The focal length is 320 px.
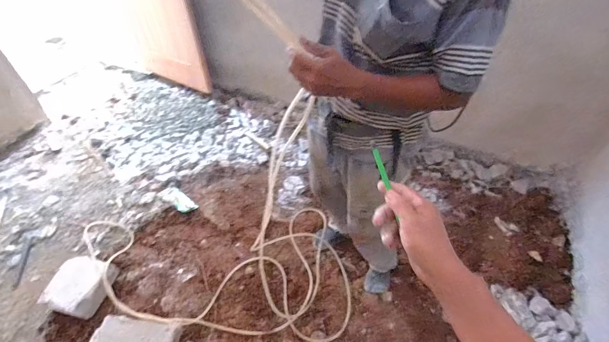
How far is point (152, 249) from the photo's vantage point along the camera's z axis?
5.092 ft

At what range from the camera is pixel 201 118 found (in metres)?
2.24

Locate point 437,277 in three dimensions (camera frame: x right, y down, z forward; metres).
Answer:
(0.151, 0.121, 0.366)

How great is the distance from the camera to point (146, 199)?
1.76m

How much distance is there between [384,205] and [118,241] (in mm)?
1575

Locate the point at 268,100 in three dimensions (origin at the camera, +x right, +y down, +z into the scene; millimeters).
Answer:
(-268, -520, 2369)

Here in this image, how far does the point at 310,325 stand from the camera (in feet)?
4.17

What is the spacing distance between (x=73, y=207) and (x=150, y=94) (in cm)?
106.8

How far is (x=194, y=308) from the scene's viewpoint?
1.34m

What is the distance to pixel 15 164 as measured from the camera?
1904mm

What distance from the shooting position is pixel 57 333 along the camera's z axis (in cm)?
129.3

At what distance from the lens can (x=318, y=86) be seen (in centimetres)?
61.2

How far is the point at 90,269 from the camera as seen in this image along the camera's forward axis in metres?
1.38

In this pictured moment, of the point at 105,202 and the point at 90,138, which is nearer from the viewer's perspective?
the point at 105,202

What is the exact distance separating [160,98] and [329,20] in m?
2.02

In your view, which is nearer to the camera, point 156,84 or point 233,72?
point 233,72

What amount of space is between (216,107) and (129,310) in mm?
1471

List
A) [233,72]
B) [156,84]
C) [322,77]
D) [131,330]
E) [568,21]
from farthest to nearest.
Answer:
[156,84] > [233,72] > [568,21] > [131,330] > [322,77]

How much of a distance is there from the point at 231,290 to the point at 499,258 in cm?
121.3

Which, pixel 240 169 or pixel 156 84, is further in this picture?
pixel 156 84

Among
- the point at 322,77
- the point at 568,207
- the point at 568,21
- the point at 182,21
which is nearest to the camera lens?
the point at 322,77

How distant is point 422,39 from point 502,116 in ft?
5.38

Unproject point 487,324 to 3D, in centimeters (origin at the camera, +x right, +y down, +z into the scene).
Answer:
(18.7, 15.7, 32.8)
